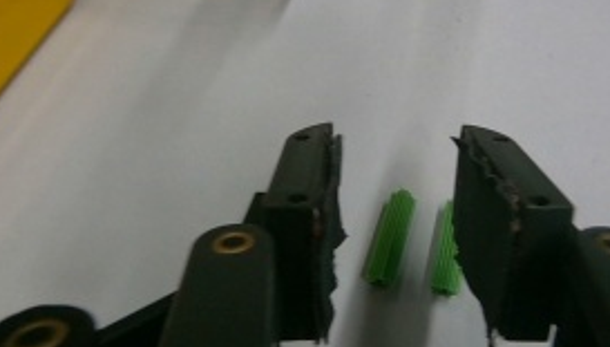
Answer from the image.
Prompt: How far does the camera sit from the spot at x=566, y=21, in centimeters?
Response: 15.8 centimeters

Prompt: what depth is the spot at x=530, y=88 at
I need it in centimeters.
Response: 14.5 centimeters

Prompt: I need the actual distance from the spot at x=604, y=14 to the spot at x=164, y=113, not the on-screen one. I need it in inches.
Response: 6.0 inches

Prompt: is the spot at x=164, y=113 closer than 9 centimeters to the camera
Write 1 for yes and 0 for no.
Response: 0

